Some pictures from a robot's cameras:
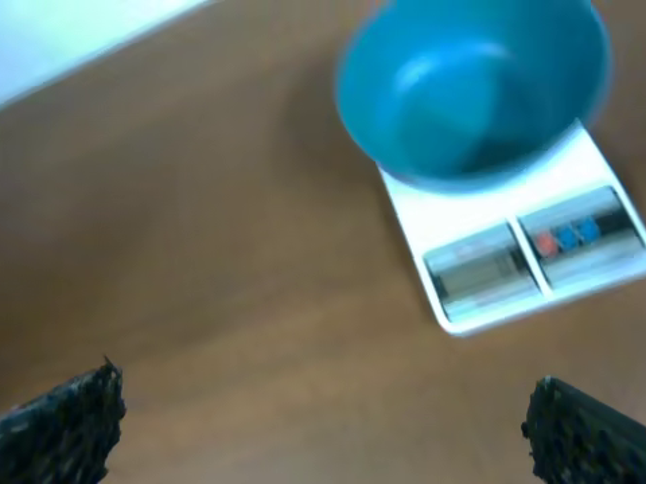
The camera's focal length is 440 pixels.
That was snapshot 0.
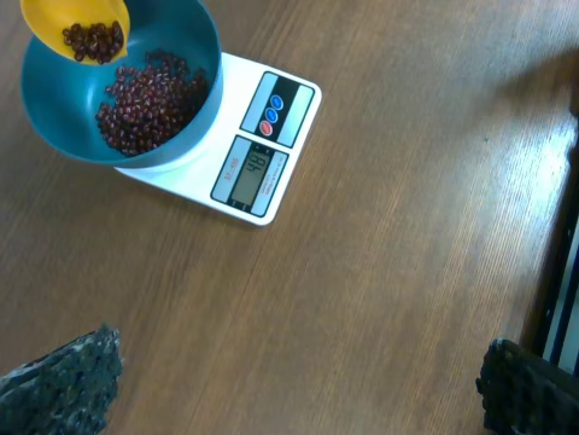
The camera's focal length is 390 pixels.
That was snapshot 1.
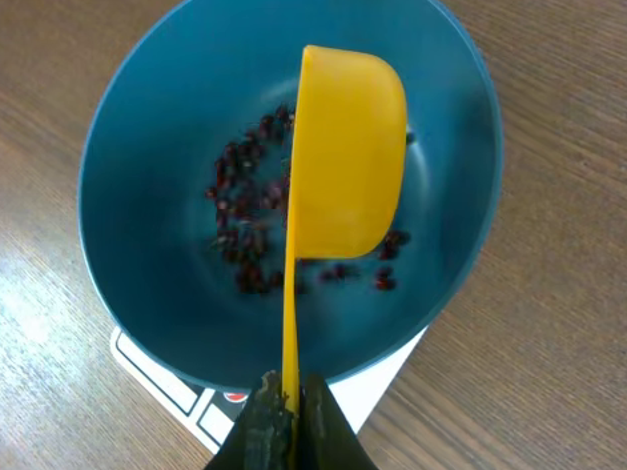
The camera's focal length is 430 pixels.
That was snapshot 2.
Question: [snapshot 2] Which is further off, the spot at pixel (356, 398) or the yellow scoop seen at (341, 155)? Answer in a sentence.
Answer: The farther one is the spot at pixel (356, 398).

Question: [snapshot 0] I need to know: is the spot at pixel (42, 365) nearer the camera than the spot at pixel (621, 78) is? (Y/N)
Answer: N

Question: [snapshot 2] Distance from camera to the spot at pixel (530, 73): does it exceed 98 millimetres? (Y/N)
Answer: Y

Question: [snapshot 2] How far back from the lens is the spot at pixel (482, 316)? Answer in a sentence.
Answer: The camera is 225 millimetres from the spot at pixel (482, 316).

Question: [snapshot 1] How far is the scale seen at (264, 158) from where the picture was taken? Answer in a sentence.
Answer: It's roughly 380 millimetres from the lens.

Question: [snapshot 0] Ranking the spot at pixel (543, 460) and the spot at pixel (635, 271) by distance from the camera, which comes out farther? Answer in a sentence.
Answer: The more distant is the spot at pixel (635, 271).

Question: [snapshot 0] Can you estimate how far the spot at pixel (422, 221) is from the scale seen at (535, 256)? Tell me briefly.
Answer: Estimated: 84 millimetres.

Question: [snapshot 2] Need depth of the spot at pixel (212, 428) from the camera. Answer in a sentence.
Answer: That's 238 millimetres.

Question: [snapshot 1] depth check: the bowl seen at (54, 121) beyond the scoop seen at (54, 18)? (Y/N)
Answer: Y

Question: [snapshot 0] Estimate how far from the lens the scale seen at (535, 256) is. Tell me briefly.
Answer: Close to 306 millimetres.

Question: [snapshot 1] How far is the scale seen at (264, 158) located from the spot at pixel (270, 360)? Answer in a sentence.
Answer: It's about 188 millimetres.

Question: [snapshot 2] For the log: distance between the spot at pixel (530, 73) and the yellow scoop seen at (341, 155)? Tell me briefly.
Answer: roughly 175 millimetres

